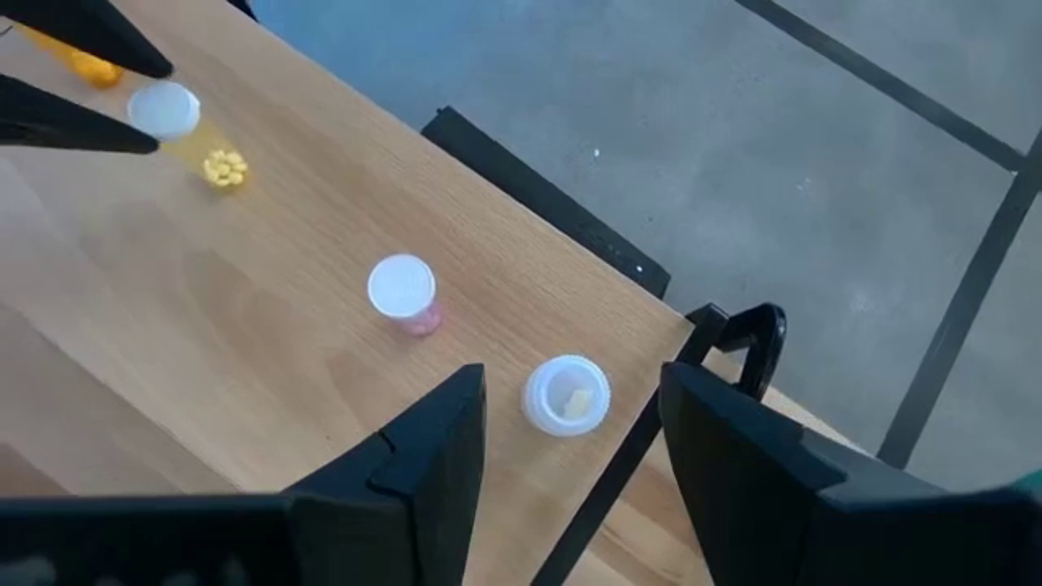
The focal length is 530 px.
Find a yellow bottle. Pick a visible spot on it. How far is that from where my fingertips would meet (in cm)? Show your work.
Where the fingertips would meet: at (583, 383), depth ≈ 10.9 cm
Yellow bottle: at (165, 108), depth ≈ 22.1 cm
Forward = object depth - fingertip depth = 22.1 - 10.9 = 11.2 cm
Right of the fingertips ≈ -16.6 cm
Down from the fingertips ≈ -9.7 cm
Straight-line distance = √(forward² + right² + down²) = √(11.2² + (-16.6)² + (-9.7)²) = 22.3 cm
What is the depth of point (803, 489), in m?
0.060
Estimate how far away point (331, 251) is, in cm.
27.5
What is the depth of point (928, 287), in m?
1.366
